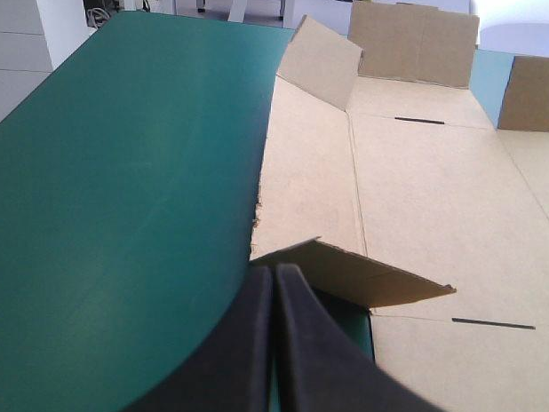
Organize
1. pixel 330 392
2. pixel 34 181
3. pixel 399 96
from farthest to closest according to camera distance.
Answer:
pixel 399 96 > pixel 34 181 > pixel 330 392

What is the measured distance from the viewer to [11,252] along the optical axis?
0.34 m

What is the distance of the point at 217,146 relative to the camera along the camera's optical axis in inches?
18.21

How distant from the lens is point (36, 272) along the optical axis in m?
0.32

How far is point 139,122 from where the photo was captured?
0.48 m

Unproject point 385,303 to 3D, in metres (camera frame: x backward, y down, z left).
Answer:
(-0.310, 0.067, -0.077)

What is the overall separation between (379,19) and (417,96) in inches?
4.64

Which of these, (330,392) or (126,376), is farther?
(126,376)

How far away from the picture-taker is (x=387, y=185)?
440 millimetres

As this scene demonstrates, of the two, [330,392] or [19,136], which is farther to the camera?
[19,136]

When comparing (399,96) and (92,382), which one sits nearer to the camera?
(92,382)

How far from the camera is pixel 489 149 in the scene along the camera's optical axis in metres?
0.51

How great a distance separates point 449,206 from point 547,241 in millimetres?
85

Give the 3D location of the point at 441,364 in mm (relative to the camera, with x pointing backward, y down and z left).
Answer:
(-300, 104, -110)

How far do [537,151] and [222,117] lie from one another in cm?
36.7

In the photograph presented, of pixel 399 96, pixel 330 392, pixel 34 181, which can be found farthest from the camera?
pixel 399 96

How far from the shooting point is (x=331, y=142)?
481mm

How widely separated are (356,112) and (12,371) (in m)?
0.44

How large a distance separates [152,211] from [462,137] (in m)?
0.37

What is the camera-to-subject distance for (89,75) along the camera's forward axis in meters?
0.55

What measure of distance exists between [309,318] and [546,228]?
405 mm

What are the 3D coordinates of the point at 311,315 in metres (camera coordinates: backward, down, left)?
(-0.090, 0.022, -0.007)

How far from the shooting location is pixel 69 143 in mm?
443
